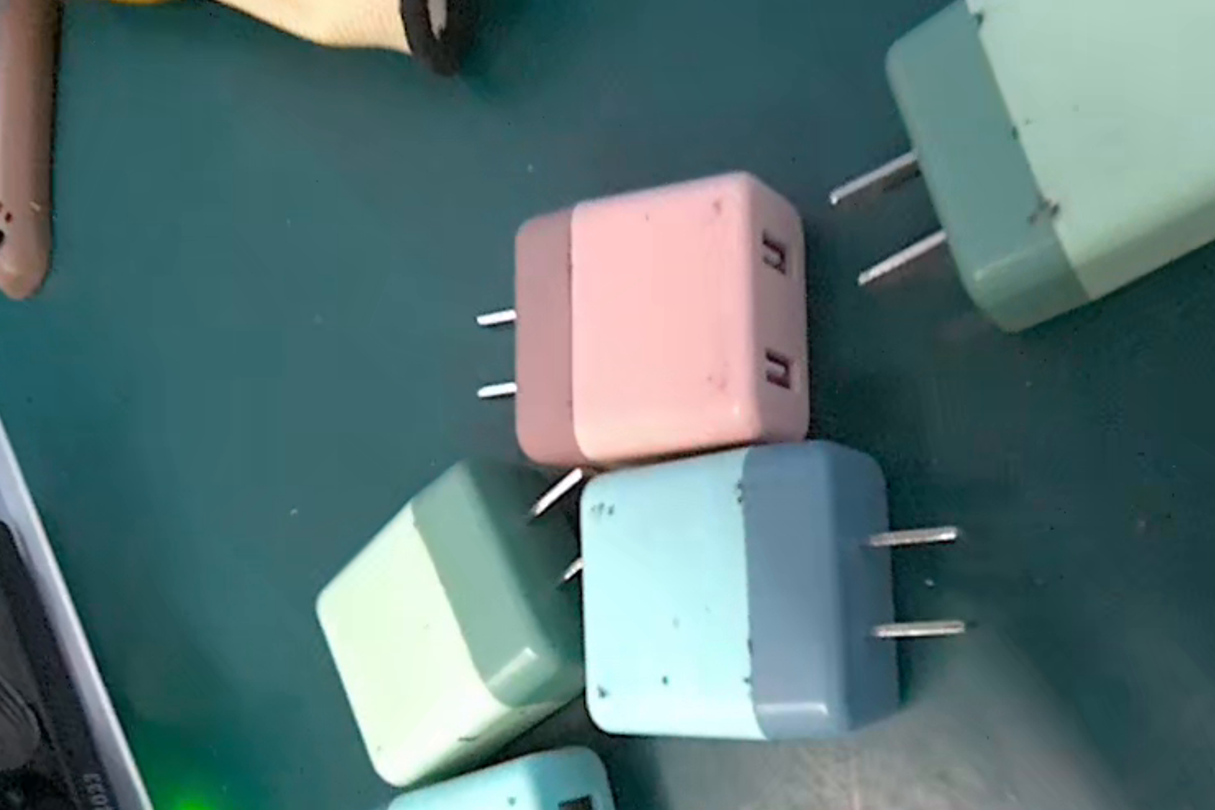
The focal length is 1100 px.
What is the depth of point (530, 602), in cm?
18.9
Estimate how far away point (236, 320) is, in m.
0.268
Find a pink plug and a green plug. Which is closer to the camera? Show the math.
Pink plug: at (664, 318), depth ≈ 17.9 cm
Green plug: at (1107, 105), depth ≈ 14.8 cm
Compare the depths: 14.8 < 17.9
Closer to the camera: green plug
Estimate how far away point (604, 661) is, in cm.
18.0
